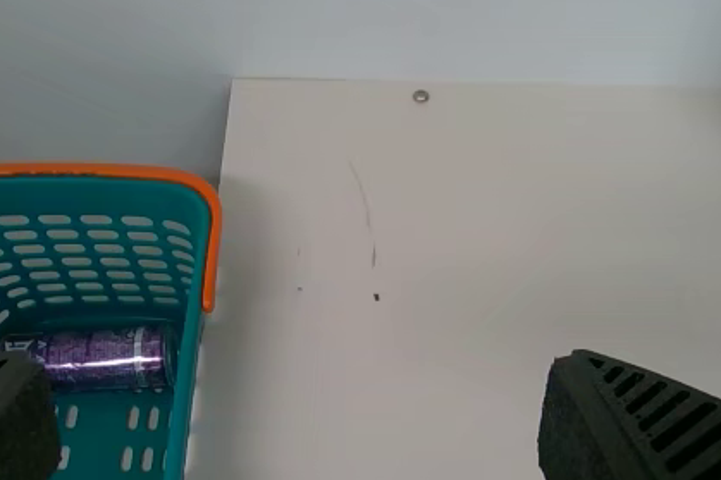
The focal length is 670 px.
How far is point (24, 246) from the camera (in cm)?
56.6
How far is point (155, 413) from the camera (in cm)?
60.5
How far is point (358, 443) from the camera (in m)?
0.452
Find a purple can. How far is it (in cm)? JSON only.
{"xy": [129, 356], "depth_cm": 57.0}
